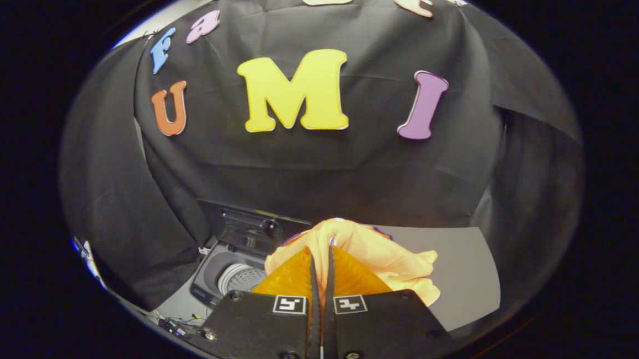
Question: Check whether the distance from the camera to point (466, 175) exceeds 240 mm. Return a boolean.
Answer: true

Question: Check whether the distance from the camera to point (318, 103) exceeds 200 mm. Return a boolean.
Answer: true

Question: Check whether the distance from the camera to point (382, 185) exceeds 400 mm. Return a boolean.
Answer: true

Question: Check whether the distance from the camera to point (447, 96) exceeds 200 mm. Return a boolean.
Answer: true

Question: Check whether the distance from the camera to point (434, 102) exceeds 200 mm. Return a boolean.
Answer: true

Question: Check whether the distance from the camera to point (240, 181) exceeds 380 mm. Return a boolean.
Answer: true

